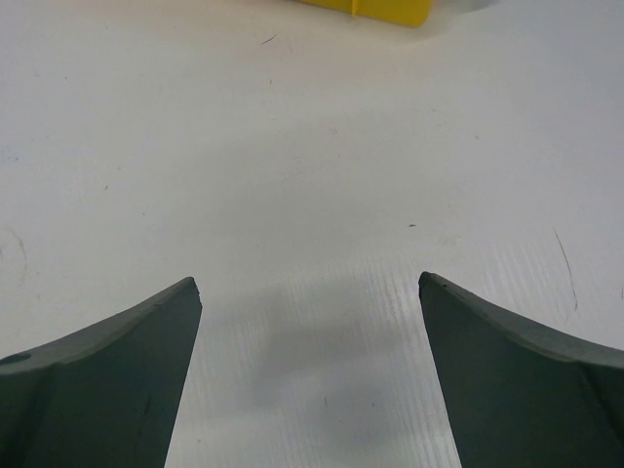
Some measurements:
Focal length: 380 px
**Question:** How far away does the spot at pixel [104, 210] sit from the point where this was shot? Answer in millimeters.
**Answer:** 265 millimeters.

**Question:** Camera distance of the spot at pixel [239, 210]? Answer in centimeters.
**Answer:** 25.6 centimeters.

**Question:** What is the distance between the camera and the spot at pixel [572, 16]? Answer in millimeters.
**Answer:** 271 millimeters.

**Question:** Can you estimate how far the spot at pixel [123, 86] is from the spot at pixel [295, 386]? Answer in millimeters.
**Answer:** 253 millimeters.

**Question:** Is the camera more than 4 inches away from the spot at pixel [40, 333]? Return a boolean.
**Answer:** True

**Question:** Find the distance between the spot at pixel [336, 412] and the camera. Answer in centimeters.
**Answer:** 22.4 centimeters.

